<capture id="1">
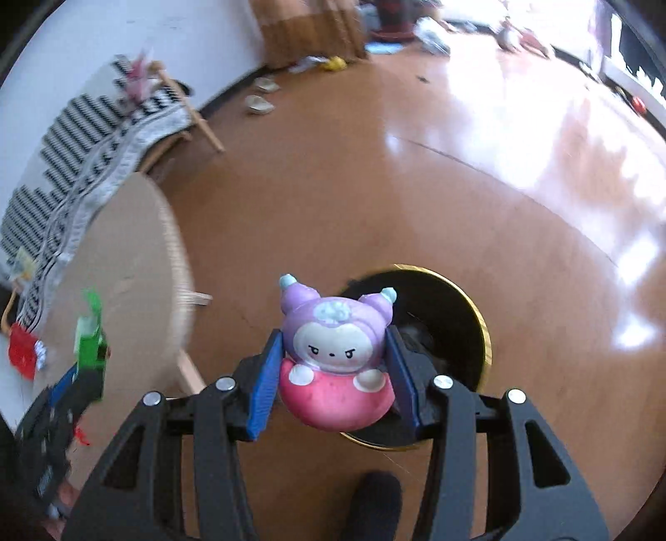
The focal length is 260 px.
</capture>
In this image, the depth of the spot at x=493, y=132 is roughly 708 millimetres.
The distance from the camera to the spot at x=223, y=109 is 1431 millimetres.
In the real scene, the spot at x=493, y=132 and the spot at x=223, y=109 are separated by 1692 millimetres, point to point.
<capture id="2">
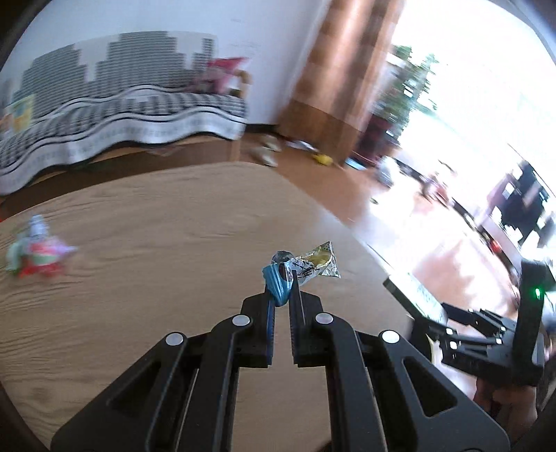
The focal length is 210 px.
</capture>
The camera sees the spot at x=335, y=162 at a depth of 1860 millimetres.
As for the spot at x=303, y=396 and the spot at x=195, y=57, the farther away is the spot at x=195, y=57.
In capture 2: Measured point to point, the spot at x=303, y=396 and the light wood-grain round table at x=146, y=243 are 276 millimetres apart.
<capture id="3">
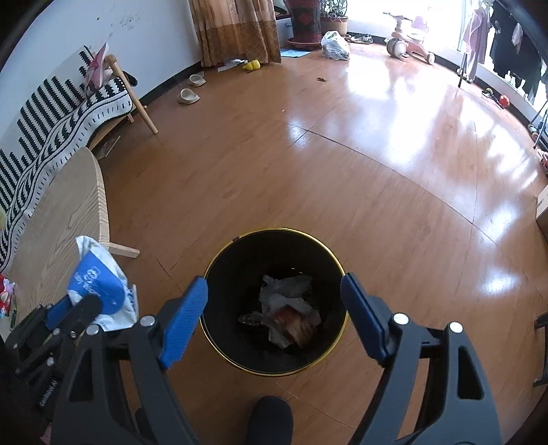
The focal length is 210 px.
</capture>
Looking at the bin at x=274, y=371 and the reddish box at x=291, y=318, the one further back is the reddish box.
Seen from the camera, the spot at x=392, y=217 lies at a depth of 594 millimetres.
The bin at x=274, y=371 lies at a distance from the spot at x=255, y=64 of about 1773 millimetres.
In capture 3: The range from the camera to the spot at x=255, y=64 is 1267 millimetres.
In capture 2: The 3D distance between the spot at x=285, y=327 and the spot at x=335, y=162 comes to 1851 millimetres.
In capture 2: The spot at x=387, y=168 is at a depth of 1890 millimetres.
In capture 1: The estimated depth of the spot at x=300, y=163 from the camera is 873 millimetres.
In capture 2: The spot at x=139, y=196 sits 322 millimetres from the camera.
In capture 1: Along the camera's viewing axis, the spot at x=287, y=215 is 779 millimetres out.
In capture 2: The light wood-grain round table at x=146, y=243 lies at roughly 258 millimetres from the camera.
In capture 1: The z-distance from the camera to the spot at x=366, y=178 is 755 millimetres.
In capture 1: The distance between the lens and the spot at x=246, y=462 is 498 millimetres.
